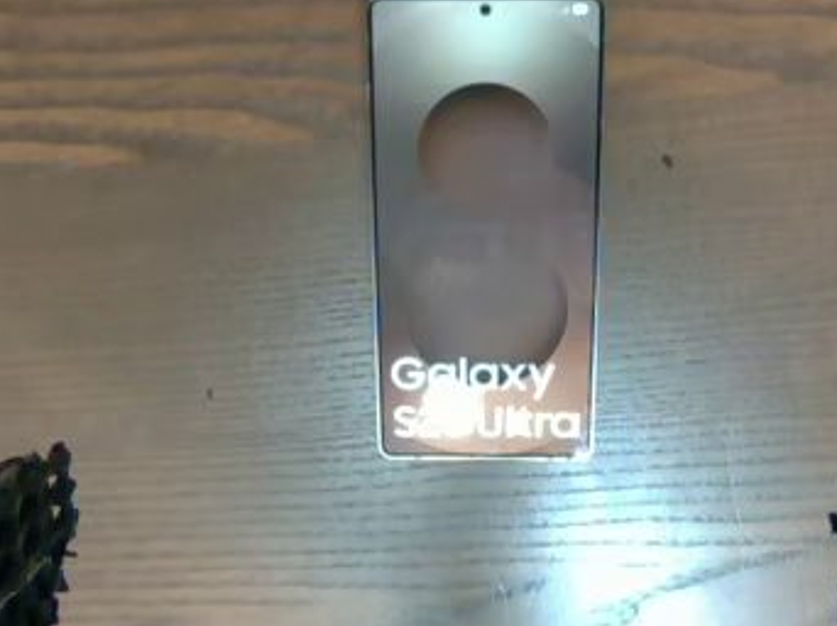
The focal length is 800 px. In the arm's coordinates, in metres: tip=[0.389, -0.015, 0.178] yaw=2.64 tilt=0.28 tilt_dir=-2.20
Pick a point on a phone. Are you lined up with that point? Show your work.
Phone: at (483, 228)
Going straight down, the gripper lands at: (454, 233)
Error right in the picture ≈ 0.009 m
Error up in the picture ≈ 0.002 m
Picture right, in the arm's axes = (cos(yaw), sin(yaw)) = (cos(2.64), sin(2.64)) = (-0.877, 0.481)
Picture up, in the arm's axes = (-sin(yaw), cos(yaw)) = (-0.481, -0.877)
Move = error right * picture right + error up * picture up = 0.009 * (-0.877, 0.481) + 0.002 * (-0.481, -0.877) = (-0.009, 0.003) m
New position = tip + move = (0.389, -0.015) + (-0.009, 0.003) = (0.380, -0.012) m
Distance to move = sqrt((-0.009)^2 + 0.003^2) = 0.009 m
Lined up (within 0.02 m)? 0.009 < 0.02, so yes
